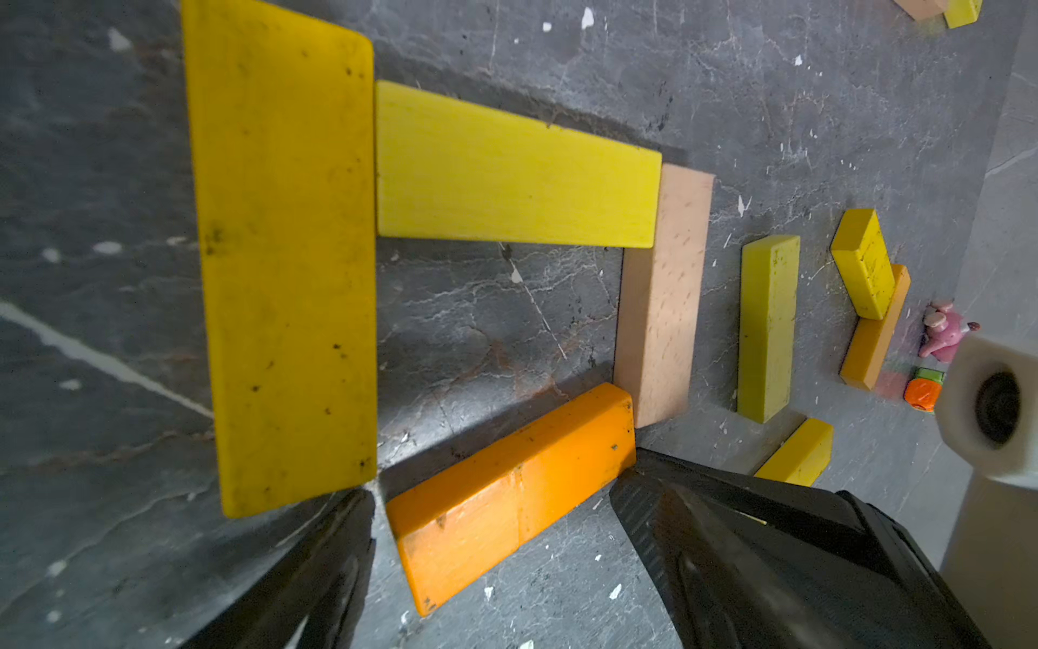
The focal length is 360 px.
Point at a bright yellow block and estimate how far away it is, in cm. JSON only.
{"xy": [859, 249], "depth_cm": 22.0}
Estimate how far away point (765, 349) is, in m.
0.18
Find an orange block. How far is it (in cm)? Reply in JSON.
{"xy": [484, 505], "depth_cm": 10.2}
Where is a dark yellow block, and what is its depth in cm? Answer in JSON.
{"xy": [870, 343], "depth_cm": 27.0}
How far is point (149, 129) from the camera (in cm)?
6.7
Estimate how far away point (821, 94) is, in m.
0.19
